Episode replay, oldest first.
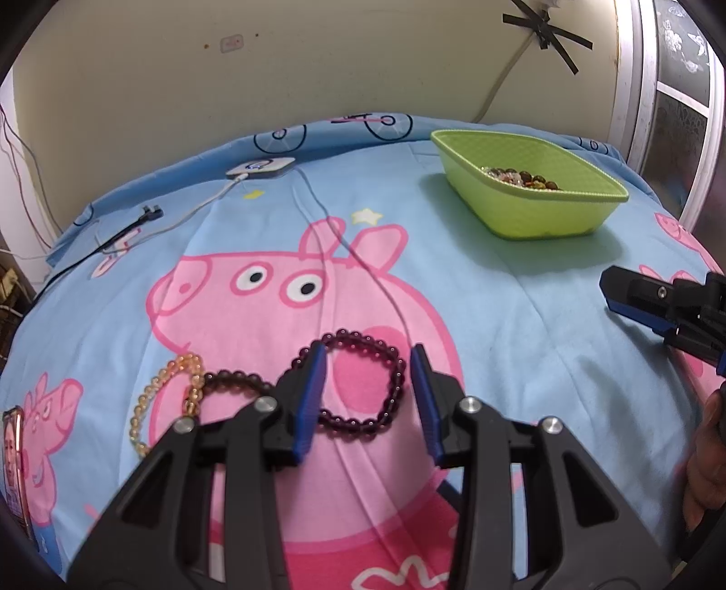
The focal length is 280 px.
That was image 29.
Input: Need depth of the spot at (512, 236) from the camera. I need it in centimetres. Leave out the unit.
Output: 19.8
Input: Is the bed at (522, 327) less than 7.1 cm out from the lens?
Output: no
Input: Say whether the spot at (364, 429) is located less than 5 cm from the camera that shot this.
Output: no
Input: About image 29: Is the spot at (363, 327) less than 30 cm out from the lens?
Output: yes
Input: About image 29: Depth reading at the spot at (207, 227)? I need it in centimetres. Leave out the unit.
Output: 24.9
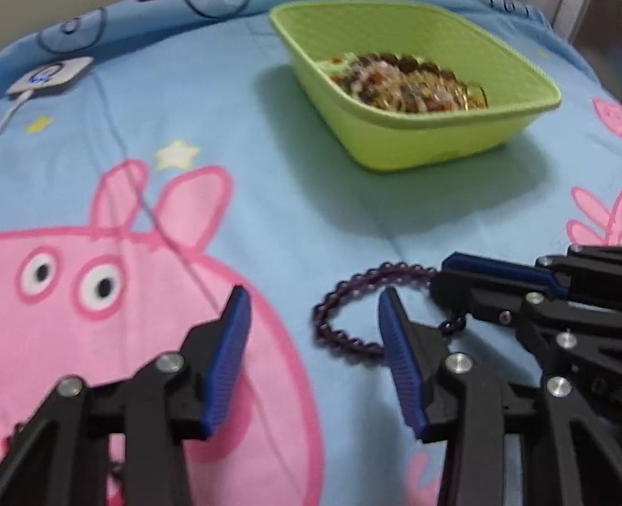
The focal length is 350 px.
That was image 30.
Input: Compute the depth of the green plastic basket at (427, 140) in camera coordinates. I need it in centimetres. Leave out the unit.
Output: 16.2
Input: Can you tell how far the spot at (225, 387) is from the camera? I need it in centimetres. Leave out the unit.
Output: 8.5
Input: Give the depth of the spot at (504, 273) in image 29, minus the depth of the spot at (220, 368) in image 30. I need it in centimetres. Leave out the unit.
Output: 9.4
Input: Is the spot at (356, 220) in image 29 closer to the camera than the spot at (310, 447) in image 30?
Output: no
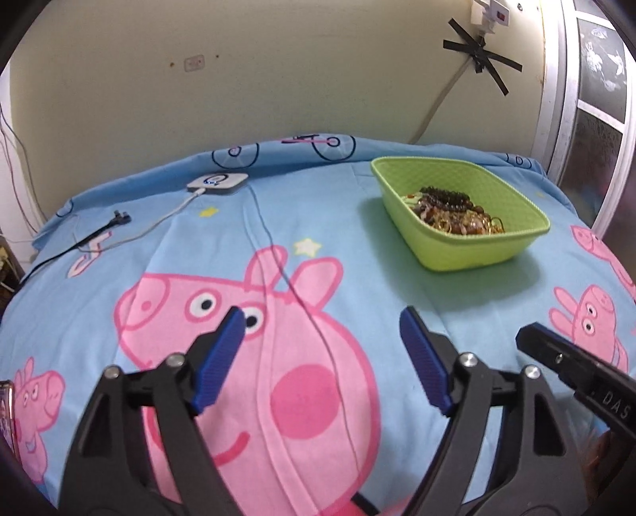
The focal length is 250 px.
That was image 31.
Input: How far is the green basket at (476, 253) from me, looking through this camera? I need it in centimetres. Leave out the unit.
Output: 17.1
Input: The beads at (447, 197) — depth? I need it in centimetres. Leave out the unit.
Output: 26.0
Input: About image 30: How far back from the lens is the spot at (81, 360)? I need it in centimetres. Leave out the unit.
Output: 12.6
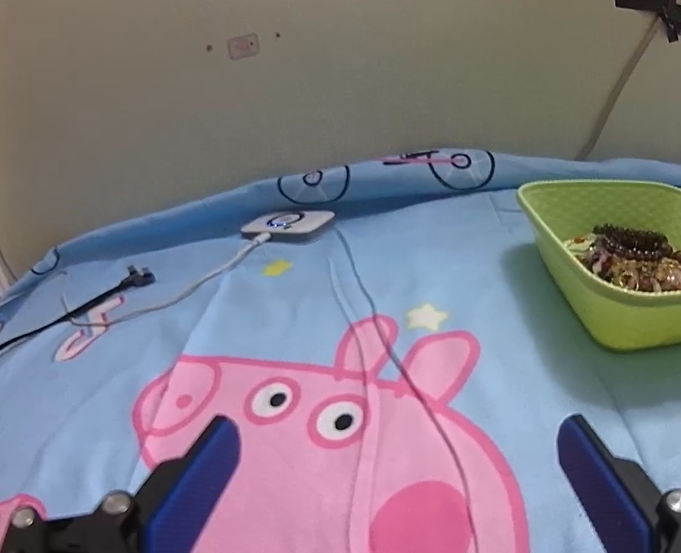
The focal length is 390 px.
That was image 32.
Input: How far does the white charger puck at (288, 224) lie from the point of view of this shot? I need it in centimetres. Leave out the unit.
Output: 39.9
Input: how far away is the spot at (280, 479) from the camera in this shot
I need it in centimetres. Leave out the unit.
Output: 16.5
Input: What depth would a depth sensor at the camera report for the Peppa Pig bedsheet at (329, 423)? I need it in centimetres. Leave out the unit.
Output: 18.9
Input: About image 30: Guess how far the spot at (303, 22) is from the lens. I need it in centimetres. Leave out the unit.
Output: 23.2
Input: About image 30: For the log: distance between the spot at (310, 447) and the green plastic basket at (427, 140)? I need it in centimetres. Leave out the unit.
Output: 14.9
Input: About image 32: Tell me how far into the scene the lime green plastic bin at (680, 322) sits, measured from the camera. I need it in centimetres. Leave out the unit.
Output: 14.8
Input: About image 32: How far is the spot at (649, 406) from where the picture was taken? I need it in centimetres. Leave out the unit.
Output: 14.2
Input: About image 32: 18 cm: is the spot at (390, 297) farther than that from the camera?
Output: yes
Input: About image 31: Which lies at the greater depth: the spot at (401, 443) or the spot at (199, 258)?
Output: spot at (199, 258)
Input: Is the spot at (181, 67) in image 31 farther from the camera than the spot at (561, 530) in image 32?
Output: yes
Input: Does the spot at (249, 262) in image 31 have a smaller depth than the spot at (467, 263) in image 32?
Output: yes
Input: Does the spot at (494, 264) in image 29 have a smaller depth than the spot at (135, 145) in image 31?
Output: yes
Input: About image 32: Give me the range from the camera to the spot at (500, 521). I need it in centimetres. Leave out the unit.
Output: 12.3
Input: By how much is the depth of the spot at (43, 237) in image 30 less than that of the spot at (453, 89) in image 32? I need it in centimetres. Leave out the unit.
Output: 21.4
